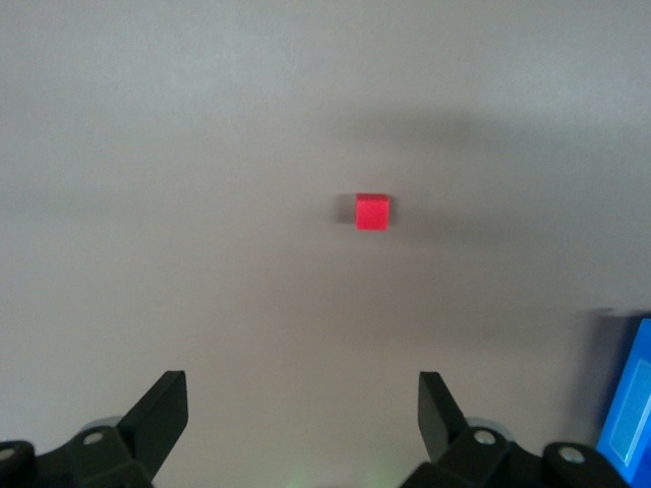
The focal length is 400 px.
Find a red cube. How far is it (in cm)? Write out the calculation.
Position in the image: (371, 203)
Endpoints: (372, 194), (372, 230)
Size in the image = 230 − 194 = 36 px
Physical size ≈ 4.0 cm
Distance = focal length × physical size ÷ size in the image = 400 × 4.0 ÷ 36 = 44.4 cm
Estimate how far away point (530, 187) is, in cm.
45.5
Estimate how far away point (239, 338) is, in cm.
54.0
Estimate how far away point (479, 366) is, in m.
0.55
